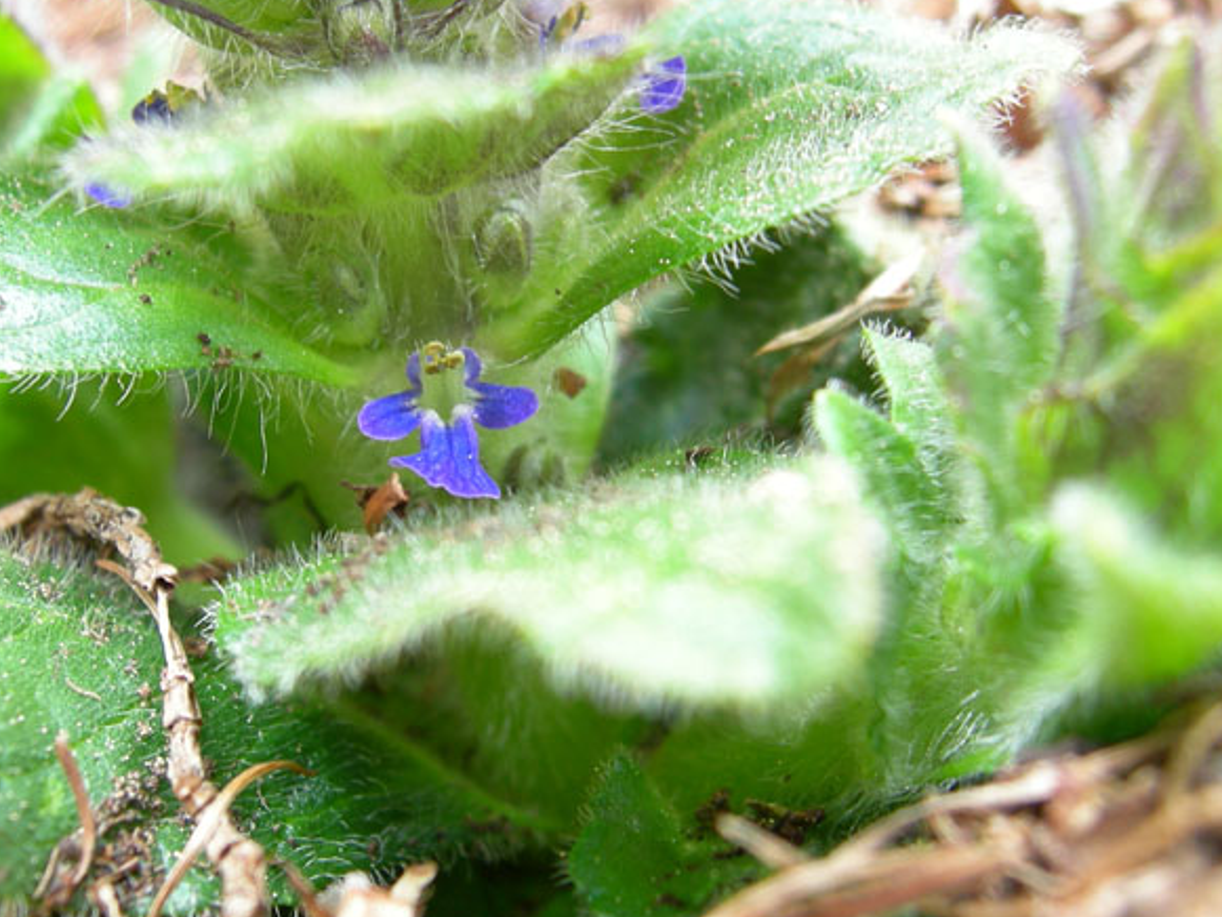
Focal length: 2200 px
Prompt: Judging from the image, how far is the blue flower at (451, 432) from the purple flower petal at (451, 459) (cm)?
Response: 0.3

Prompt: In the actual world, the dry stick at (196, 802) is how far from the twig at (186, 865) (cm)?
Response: 0.5

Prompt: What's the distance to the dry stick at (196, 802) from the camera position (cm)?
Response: 12.3

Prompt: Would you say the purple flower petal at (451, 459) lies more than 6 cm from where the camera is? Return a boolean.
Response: True

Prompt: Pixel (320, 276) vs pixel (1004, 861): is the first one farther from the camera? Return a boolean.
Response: True

